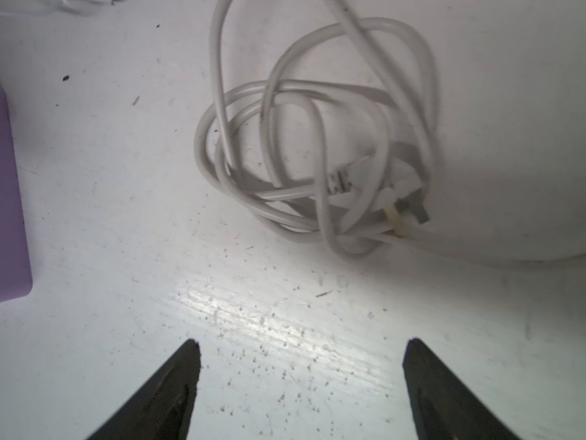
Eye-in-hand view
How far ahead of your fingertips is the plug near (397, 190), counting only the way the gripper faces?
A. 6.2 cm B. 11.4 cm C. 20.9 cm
A
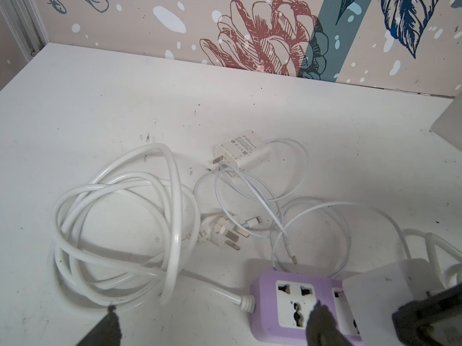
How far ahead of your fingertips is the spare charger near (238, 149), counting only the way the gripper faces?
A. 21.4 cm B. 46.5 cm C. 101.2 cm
A
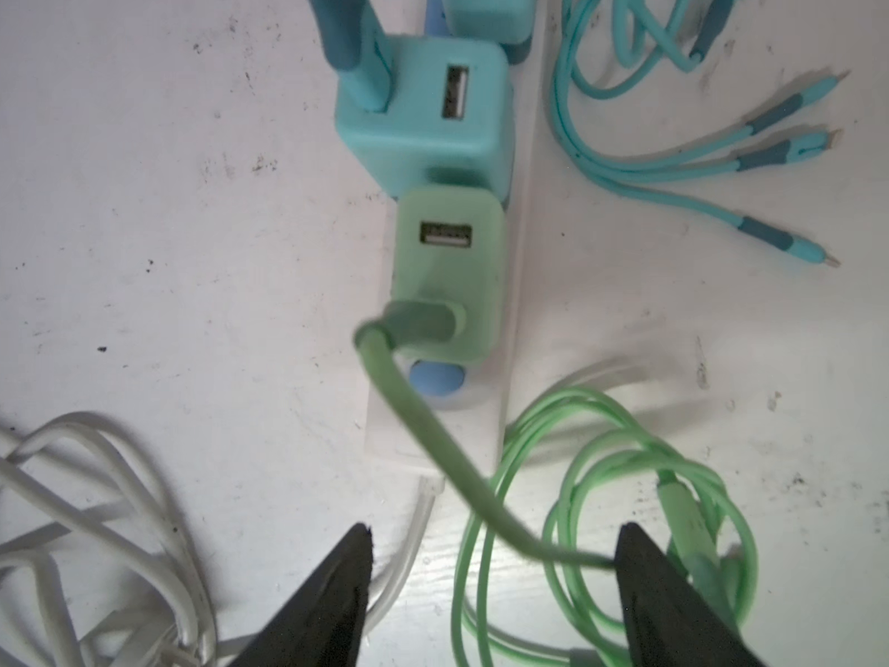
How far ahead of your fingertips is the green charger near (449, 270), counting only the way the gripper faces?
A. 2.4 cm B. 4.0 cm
A
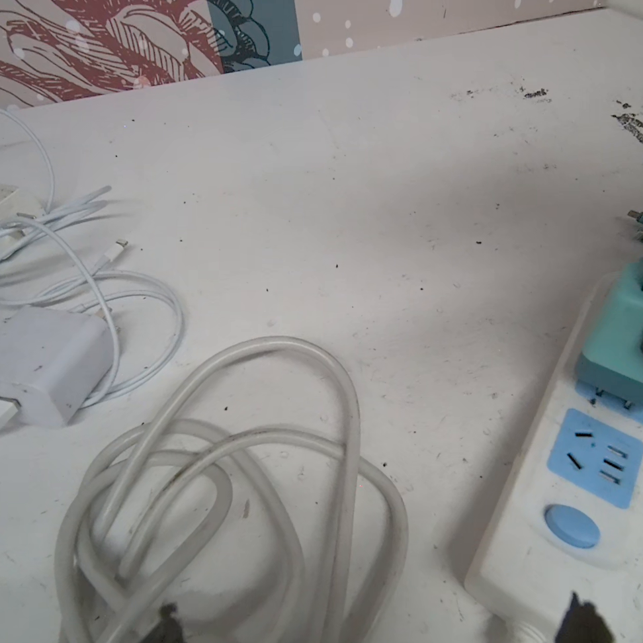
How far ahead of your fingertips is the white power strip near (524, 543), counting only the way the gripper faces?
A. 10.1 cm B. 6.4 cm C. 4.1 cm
B
